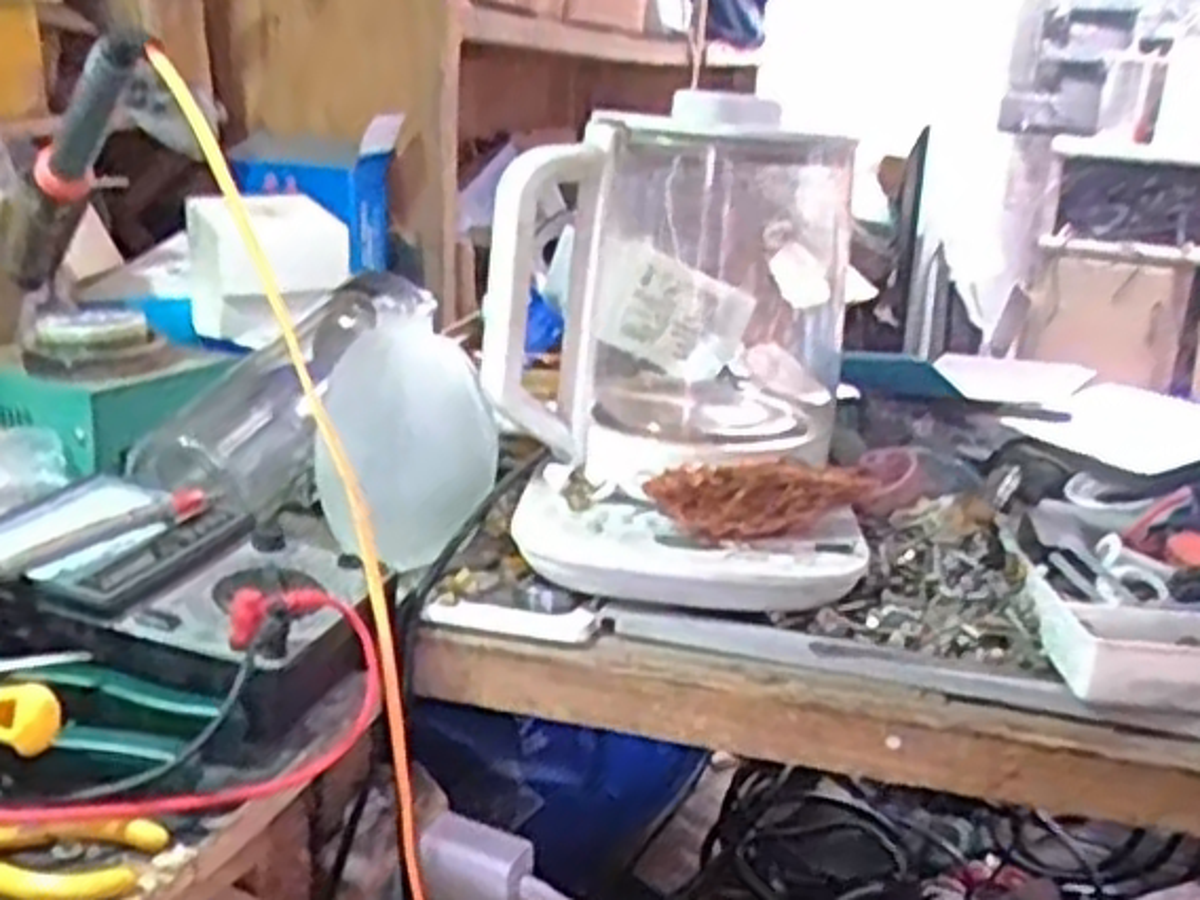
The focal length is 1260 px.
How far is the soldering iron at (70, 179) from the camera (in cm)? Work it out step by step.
Edge pixels: (128, 27), (13, 281)
Actual size parallel to the image plane ≈ 13.7 cm
Apparent size = √((128 − 13)² + (281 − 27)²) = 279 px
Distance from the camera = focal length × actual size ÷ apparent size = 1260 × 13.7 ÷ 279 = 61.9 cm
